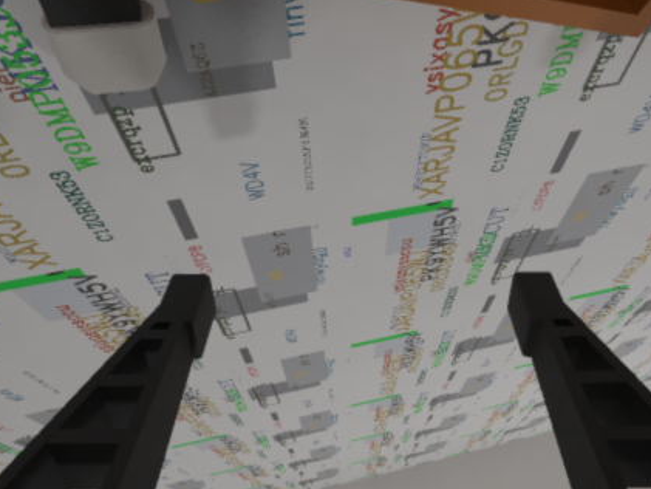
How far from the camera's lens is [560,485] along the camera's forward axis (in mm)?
884

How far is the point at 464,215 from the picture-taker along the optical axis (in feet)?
0.80

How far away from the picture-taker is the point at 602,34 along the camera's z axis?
16.3 cm

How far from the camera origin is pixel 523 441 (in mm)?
917

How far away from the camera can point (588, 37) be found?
163 mm

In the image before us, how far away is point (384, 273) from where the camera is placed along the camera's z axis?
27.9 centimetres

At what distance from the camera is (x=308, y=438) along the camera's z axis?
57.0cm

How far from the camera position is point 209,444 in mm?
506

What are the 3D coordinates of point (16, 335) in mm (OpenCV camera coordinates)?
(-136, 39, 259)
